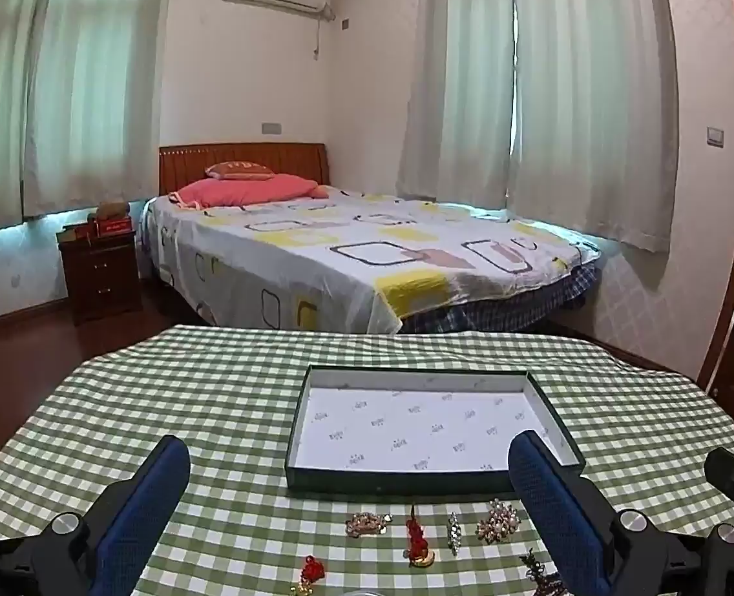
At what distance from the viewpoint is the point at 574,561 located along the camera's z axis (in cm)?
6.4

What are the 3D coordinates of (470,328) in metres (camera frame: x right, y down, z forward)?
(0.277, 0.079, 1.039)

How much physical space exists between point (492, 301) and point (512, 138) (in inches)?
51.55

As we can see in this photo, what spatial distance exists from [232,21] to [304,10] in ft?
2.035

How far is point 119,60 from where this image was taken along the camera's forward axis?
5.894ft

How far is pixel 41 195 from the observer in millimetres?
1667

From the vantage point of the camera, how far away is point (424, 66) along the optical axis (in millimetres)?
2173

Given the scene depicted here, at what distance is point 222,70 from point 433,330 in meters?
2.560

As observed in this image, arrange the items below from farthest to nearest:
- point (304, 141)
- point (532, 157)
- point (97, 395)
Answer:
point (304, 141)
point (532, 157)
point (97, 395)

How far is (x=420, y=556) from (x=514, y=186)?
2041 millimetres

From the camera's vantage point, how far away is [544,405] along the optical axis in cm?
49.5

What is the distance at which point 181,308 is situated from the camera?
82.80 inches

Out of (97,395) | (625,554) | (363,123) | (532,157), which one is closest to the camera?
(625,554)

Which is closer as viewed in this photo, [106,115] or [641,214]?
[641,214]

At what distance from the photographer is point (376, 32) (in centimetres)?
249.1

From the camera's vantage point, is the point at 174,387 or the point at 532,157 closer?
the point at 174,387

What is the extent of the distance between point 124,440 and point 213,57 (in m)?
2.813

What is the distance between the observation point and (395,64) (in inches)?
96.45

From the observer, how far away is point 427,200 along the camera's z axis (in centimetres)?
241.8

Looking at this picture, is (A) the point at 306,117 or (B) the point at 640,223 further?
(A) the point at 306,117

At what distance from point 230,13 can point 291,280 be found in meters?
2.554

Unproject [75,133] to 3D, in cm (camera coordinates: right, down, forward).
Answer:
(-173.9, -104.6, 176.2)

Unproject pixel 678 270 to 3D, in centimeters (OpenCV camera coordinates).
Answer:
(147.3, -16.0, 143.7)
